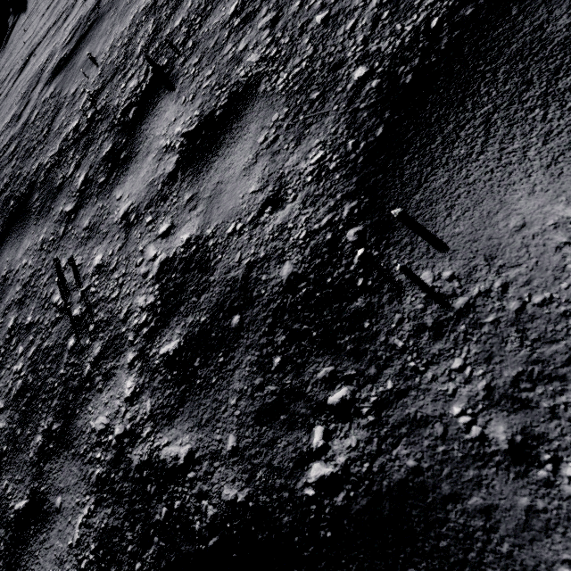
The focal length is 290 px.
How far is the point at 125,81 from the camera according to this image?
2570 millimetres

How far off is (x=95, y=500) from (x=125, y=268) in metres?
1.14

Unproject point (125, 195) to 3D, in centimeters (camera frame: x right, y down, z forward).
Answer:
(-109, -61, 195)

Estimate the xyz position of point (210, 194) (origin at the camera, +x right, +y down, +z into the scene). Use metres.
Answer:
(-0.39, -0.47, 1.46)

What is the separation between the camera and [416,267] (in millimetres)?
845

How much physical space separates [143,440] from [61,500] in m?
0.64

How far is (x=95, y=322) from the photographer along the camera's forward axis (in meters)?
1.69

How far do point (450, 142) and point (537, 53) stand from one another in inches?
12.8

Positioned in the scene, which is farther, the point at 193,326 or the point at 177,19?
the point at 177,19

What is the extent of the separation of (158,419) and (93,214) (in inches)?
66.6

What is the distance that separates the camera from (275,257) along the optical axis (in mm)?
1129

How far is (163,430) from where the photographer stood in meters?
1.18

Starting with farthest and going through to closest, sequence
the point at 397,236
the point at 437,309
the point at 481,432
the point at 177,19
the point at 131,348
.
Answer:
the point at 177,19 > the point at 131,348 > the point at 397,236 > the point at 437,309 > the point at 481,432

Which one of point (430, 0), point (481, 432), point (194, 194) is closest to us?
point (481, 432)

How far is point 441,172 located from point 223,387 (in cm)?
105

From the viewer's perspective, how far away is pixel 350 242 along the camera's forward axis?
0.98 meters

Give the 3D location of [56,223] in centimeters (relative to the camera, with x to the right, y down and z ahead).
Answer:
(-198, -54, 247)

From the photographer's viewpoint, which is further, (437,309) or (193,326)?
(193,326)

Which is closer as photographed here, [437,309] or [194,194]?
[437,309]

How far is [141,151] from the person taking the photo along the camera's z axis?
2.01m

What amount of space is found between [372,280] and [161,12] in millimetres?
3292

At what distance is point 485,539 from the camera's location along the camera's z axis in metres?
0.62

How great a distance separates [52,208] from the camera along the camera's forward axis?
2.63 metres
